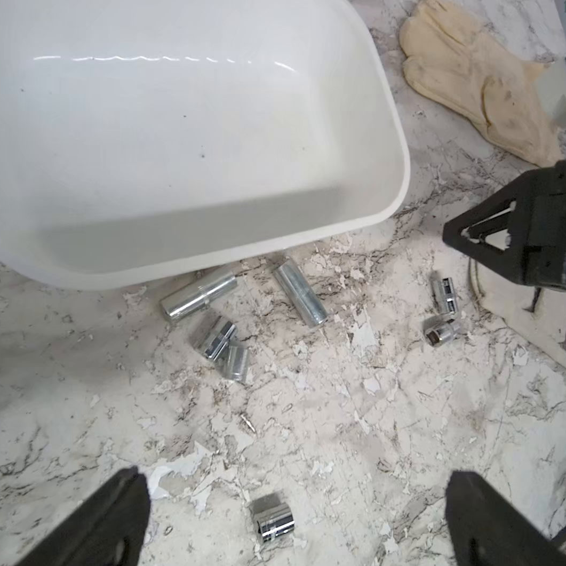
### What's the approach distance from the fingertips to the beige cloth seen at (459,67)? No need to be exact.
That'd be 15 in.

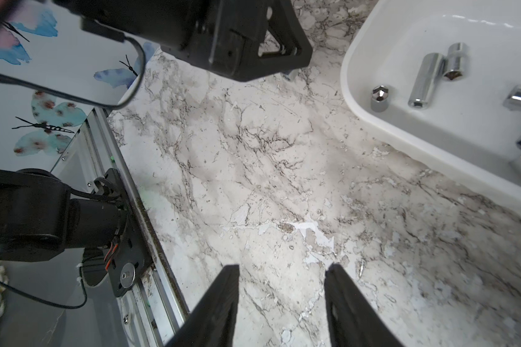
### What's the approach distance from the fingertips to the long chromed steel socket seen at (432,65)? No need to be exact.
That'd be 6 in.

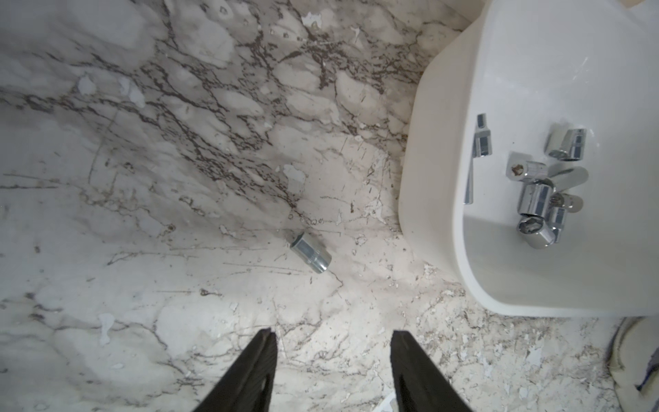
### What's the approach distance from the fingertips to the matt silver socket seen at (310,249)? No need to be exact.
That'd be 2 in.

